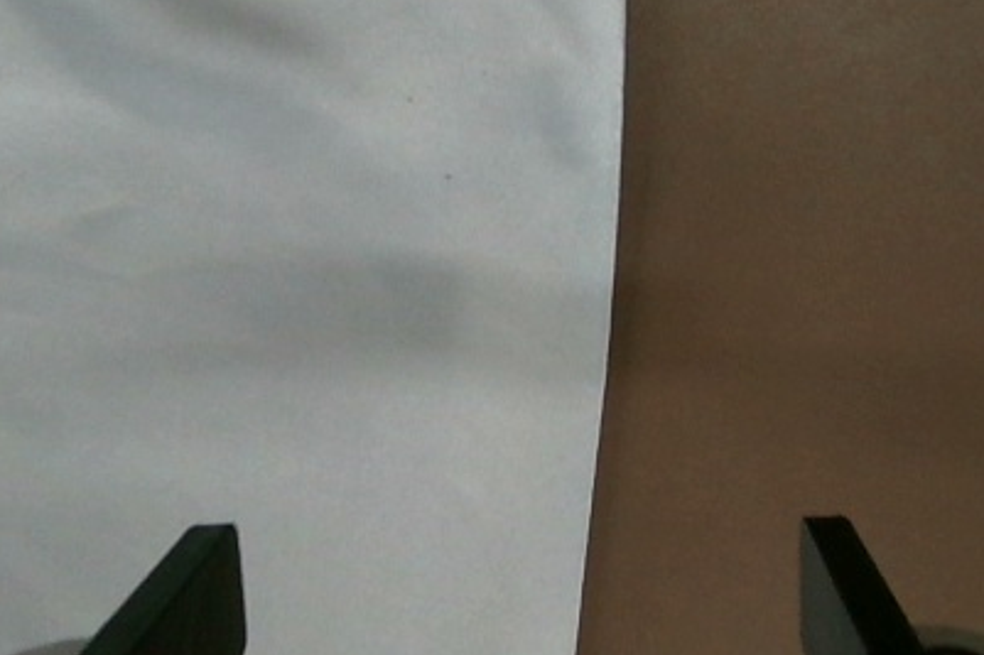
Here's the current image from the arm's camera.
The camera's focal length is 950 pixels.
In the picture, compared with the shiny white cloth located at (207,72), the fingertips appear lower.
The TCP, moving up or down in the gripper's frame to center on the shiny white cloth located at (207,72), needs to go 3 in up.
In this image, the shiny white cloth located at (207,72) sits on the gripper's left.
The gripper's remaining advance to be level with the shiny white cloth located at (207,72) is 5 in.
